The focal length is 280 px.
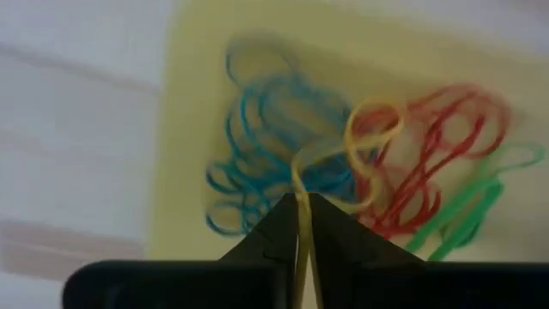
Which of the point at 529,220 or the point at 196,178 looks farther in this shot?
the point at 529,220

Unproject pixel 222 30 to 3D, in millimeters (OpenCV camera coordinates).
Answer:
(-25, -61, 134)

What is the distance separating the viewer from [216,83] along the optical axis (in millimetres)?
141

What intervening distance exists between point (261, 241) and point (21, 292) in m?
0.20

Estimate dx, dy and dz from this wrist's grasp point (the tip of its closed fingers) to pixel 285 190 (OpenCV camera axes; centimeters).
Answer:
(-0.5, 0.0, 4.4)

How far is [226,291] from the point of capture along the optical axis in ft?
0.12

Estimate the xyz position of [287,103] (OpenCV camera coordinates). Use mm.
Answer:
(6, -28, 145)

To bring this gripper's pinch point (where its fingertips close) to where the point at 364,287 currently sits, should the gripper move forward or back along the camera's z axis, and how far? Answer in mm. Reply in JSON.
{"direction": "back", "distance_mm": 55}

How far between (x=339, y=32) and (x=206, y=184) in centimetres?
10.6

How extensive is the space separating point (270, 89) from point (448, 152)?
107 millimetres

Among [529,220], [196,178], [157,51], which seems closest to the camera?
[157,51]

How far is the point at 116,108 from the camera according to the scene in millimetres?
142

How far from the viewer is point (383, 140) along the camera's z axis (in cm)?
15.1

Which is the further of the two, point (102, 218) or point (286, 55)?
point (102, 218)

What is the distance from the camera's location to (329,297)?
0.08 metres

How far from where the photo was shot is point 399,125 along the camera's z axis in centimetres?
15.1

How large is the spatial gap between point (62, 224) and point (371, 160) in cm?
18.1

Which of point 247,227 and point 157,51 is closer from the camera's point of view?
point 157,51

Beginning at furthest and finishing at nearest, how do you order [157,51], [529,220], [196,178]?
[529,220] > [196,178] > [157,51]

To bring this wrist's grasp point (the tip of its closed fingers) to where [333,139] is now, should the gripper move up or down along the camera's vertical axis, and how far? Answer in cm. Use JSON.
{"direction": "up", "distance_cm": 2.8}

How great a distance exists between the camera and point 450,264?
0.04 meters

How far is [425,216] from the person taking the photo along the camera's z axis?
6.51 inches

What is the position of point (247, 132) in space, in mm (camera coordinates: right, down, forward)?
(-15, -13, 148)

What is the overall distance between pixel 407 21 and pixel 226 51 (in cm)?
9.1

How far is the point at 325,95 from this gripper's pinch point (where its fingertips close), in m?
0.06

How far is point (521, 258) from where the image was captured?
18.8 cm

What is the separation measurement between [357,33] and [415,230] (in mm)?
118
